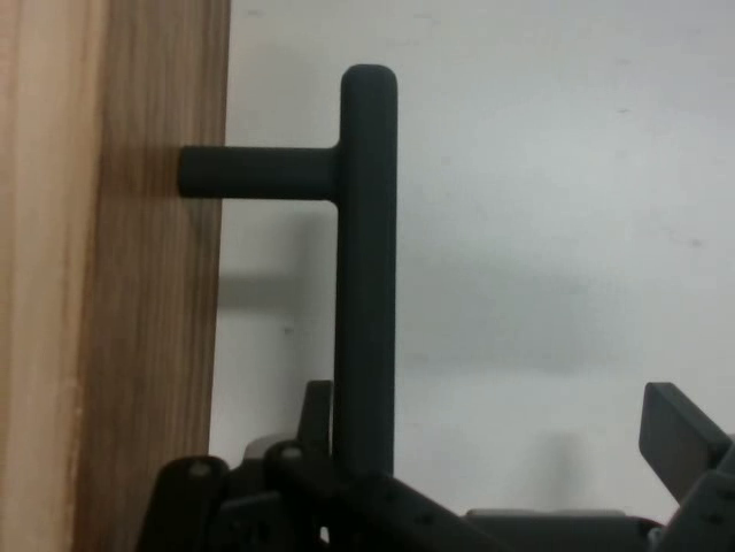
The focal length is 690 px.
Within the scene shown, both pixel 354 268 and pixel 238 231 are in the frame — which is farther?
pixel 238 231

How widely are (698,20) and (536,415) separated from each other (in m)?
0.161

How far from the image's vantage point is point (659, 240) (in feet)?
0.828

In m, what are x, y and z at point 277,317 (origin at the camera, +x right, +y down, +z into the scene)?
(-0.033, 0.015, 0.251)

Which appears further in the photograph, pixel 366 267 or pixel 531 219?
pixel 531 219

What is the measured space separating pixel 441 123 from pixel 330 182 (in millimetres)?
115

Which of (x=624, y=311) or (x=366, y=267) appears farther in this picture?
(x=624, y=311)

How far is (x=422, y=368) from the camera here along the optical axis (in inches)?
9.69

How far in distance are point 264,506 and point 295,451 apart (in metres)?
0.012

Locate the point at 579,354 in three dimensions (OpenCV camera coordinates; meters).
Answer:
(0.074, 0.028, 0.246)

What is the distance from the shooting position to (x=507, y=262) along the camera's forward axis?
0.827 feet

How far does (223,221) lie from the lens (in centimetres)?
25.5

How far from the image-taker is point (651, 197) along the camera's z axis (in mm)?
255

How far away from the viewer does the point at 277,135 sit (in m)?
0.263

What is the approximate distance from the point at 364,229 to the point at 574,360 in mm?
128

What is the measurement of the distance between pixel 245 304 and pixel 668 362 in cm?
15.1

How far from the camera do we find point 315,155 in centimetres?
15.9

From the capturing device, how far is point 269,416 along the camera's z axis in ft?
0.803

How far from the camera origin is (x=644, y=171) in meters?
0.256

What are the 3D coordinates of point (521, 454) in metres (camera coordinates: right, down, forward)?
(0.053, 0.062, 0.240)
